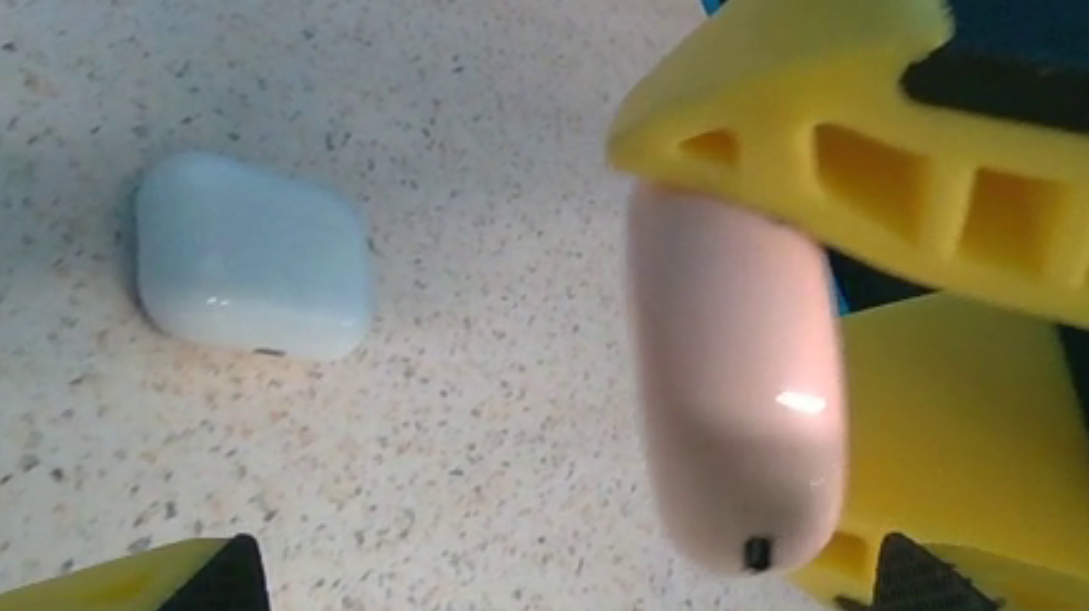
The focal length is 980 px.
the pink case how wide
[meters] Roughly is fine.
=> 0.02 meters
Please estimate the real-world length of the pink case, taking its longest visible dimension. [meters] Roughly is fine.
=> 0.04 meters
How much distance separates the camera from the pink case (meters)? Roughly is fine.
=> 0.09 meters
